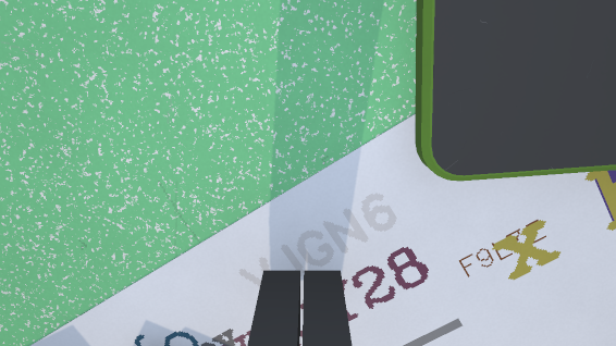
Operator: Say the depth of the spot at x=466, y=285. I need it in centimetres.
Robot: 10.5 centimetres.
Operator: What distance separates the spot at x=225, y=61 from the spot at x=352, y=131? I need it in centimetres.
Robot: 3.6 centimetres.
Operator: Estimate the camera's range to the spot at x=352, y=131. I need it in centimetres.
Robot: 9.2 centimetres.
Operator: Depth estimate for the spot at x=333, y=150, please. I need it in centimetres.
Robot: 9.3 centimetres.
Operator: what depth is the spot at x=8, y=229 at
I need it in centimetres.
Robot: 10.0 centimetres.
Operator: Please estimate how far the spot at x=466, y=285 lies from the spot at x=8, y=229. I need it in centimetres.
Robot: 13.1 centimetres.
